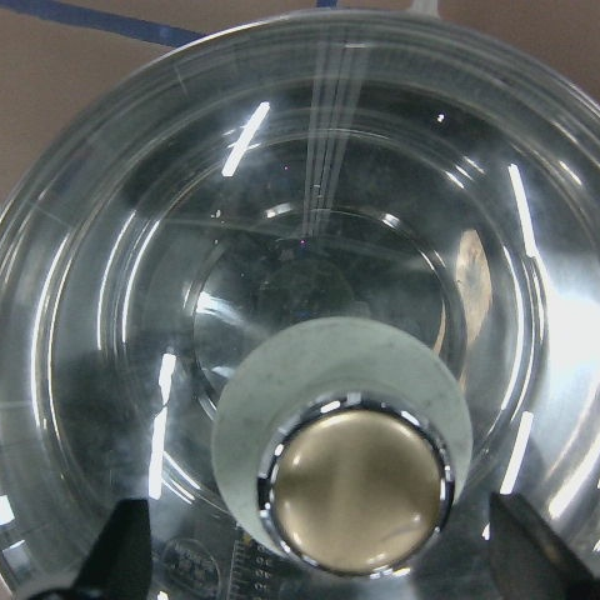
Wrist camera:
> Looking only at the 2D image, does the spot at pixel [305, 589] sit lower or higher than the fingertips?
Lower.
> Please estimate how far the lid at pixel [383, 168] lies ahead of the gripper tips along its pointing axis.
9.9 cm.
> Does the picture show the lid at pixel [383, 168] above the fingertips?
Yes.
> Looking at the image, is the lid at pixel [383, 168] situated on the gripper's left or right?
Right.
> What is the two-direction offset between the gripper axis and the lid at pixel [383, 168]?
Right: 3.5 cm and up: 10.3 cm.
